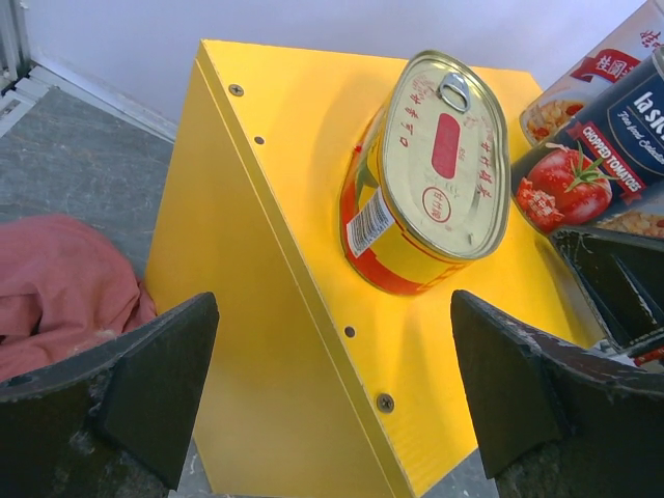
the dark can left-right relation to gripper: right
remaining end effector advance to the dark can: 4.1 inches
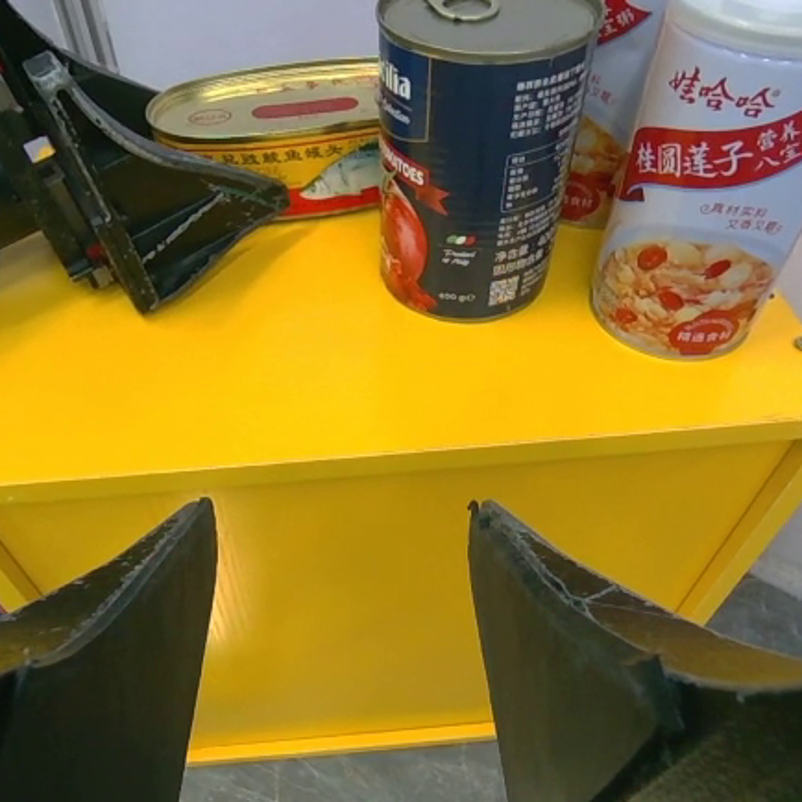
the tin located at (298, 122) left-right relation to gripper: left
remaining end effector advance to the tin located at (298, 122): 9.1 inches
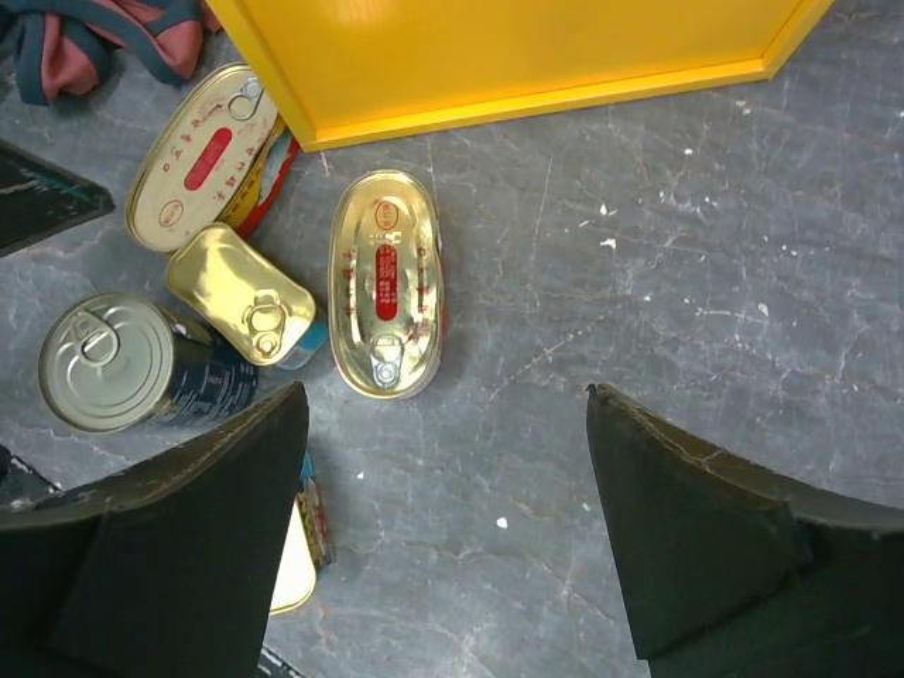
the oval gold tin located at (387, 297) left-right relation to gripper: left
remaining end effector advance to the dark can located at (123, 363): 3.5 inches
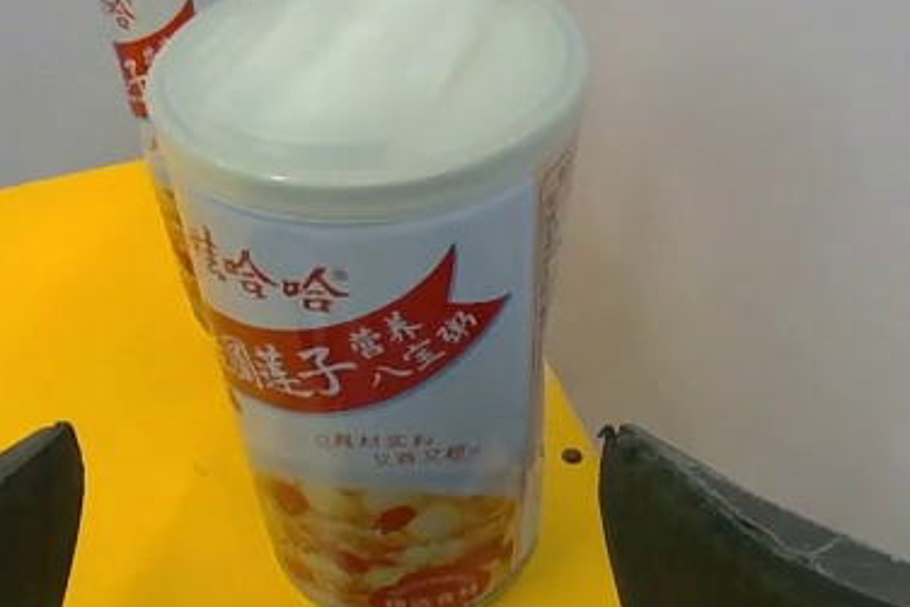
remaining end effector advance to the white-lidded cylinder located at (366, 117): 0.9 inches
